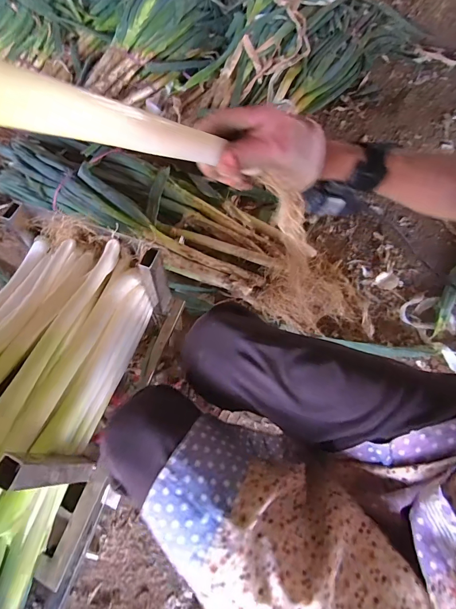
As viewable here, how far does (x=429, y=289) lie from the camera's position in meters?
0.927

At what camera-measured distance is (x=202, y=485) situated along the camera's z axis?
1.046 feet

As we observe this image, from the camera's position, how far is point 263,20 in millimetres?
1016

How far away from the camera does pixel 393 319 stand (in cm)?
88.6

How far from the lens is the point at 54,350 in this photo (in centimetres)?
46.0

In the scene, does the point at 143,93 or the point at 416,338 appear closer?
the point at 416,338

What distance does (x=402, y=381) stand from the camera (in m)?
0.388

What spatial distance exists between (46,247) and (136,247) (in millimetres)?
195

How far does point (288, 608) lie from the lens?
30.1cm

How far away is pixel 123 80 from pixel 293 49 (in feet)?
1.858

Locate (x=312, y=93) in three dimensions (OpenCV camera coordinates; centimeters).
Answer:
(26.9, -67.6, 105.0)

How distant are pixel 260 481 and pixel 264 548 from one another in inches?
1.73

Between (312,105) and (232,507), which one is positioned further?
(312,105)

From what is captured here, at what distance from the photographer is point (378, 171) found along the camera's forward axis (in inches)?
13.90

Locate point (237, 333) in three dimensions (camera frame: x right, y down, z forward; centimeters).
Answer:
(0.7, 2.4, 36.7)

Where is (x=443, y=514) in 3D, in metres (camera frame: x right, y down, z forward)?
(0.171, 0.163, 0.341)

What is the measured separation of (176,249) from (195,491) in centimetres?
59.0

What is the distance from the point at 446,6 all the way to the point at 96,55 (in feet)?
5.380

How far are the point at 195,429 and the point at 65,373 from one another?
0.701 feet

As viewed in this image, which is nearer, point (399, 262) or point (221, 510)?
point (221, 510)

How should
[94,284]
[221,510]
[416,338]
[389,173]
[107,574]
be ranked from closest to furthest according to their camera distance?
[221,510]
[389,173]
[94,284]
[107,574]
[416,338]

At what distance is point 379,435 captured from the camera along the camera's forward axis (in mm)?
373

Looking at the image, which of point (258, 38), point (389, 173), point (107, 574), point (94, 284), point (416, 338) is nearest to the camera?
point (389, 173)
